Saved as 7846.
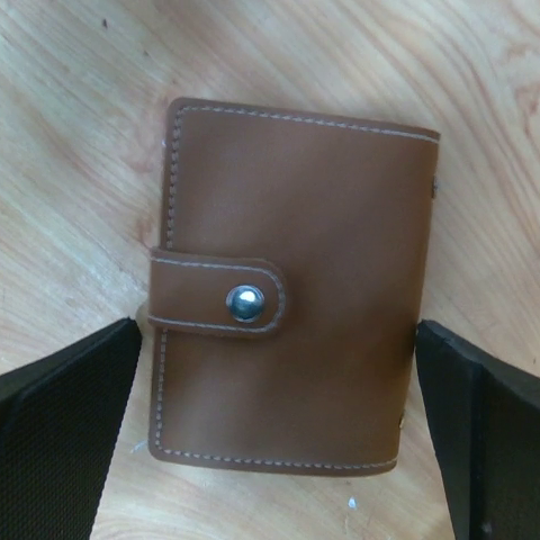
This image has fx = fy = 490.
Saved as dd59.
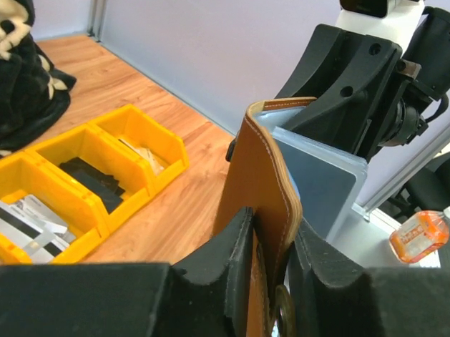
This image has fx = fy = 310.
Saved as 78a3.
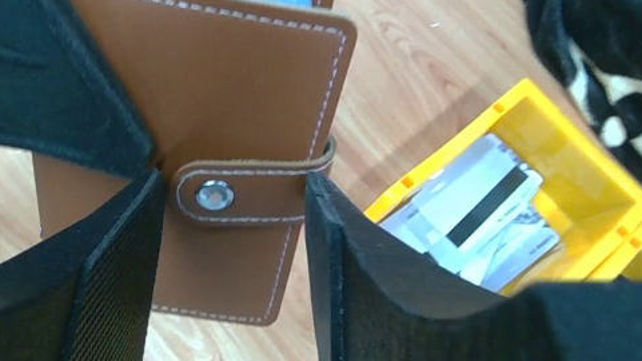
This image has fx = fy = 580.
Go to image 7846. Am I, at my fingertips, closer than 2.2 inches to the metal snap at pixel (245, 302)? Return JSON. {"answer": true}
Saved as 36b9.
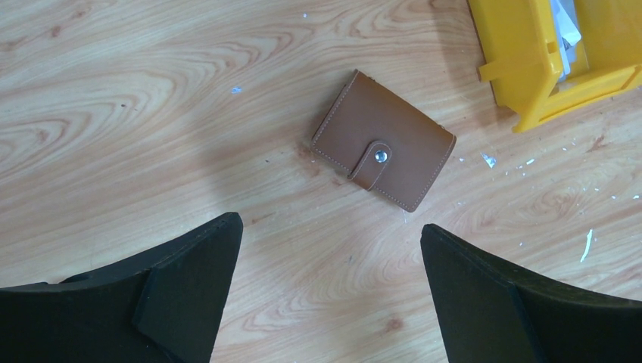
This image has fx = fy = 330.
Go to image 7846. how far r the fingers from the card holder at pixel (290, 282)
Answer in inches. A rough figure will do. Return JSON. {"answer_in": 1}
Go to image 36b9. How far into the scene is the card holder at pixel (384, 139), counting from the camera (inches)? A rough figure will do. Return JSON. {"answer_in": 10}
